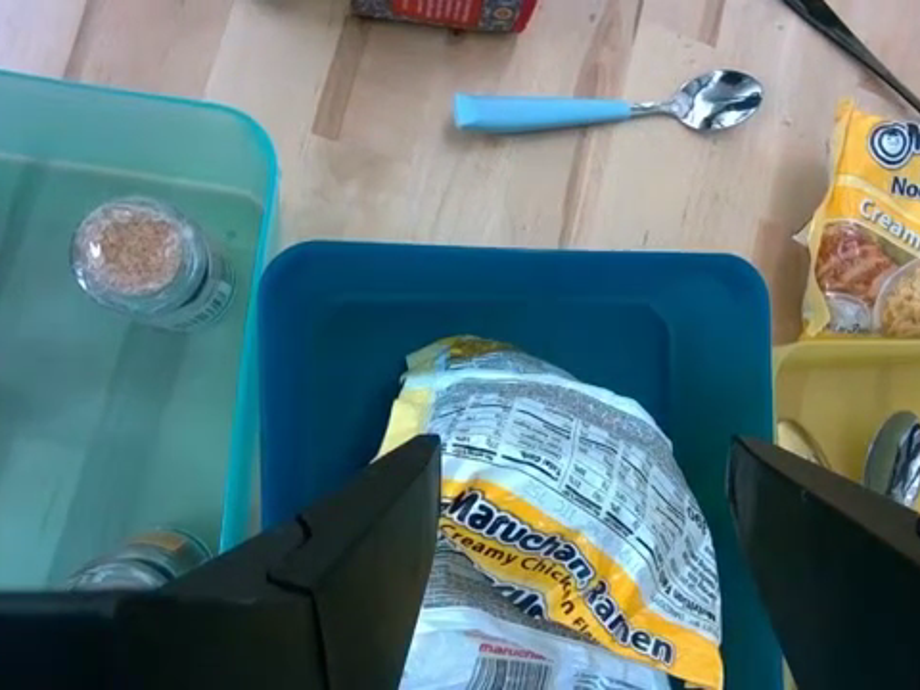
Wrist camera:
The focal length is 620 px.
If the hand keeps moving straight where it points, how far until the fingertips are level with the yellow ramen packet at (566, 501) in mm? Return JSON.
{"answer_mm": 59}

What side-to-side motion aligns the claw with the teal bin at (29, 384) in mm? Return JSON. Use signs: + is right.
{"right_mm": -201}

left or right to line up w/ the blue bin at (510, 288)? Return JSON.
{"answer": "left"}

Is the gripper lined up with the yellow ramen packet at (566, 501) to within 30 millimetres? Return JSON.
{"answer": false}

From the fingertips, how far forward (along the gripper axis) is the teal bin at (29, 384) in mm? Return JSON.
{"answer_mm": 117}

